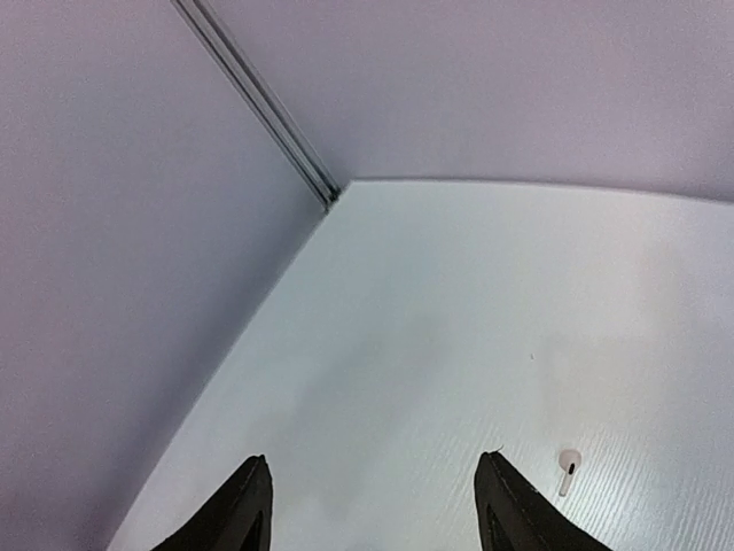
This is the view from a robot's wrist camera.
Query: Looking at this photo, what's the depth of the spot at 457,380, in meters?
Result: 0.31 meters
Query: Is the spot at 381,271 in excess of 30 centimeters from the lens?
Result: Yes
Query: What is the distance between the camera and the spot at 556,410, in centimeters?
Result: 26 centimeters
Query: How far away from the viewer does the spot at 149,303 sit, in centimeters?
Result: 46 centimeters
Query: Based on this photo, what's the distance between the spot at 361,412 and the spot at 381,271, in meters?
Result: 0.17 meters
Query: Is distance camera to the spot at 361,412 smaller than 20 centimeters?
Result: No
